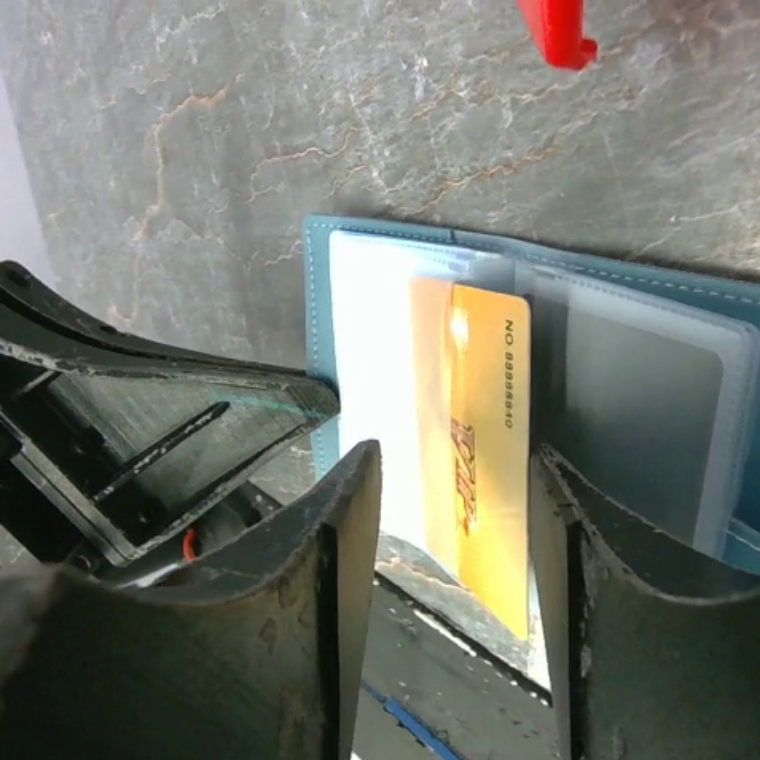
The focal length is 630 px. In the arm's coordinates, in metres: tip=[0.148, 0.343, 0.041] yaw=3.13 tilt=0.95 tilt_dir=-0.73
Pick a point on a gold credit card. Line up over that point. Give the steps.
Gold credit card: pixel (472, 333)
Going straight down, the gripper lands at: (483, 445)
Offset right in the picture ~ -0.004 m
Offset up in the picture ~ 0.028 m
Picture right, in the arm's axes = (cos(yaw), sin(yaw)) = (cos(3.13), sin(3.13)) = (-1.000, 0.012)
Picture up, in the arm's axes = (-sin(yaw), cos(yaw)) = (-0.012, -1.000)
Move = offset right * picture right + offset up * picture up = -0.004 * (-1.000, 0.012) + 0.028 * (-0.012, -1.000) = (0.004, -0.028) m
Goal = tip + move = (0.148, 0.343) + (0.004, -0.028) = (0.152, 0.315) m
Length of the move = sqrt(0.004**2 + (-0.028)**2) = 0.028 m
Lined up already (within 0.02 m)? 0.028 >= 0.02, so no
